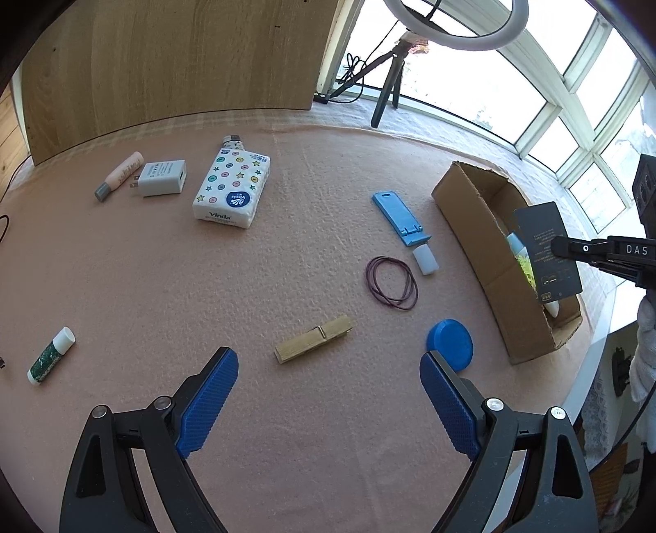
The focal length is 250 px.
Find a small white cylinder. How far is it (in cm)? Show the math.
Location: (425, 259)
Edges: (418, 246), (432, 273)
Size in pixels = sqrt((432 - 418)^2 + (273 - 246)^2) = 30 px
Real size ≈ 3.1 cm
Depth = focal length * real size / size in pixels = 250 * 3.1 / 30 = 25.8 cm
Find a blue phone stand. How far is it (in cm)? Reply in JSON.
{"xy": [399, 217], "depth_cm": 27.2}
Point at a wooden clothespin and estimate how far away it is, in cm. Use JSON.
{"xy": [313, 338], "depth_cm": 17.5}
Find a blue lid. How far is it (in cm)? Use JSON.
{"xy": [449, 340], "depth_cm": 20.1}
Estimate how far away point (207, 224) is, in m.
0.207
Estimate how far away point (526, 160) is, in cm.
79.8
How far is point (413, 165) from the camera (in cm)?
35.3
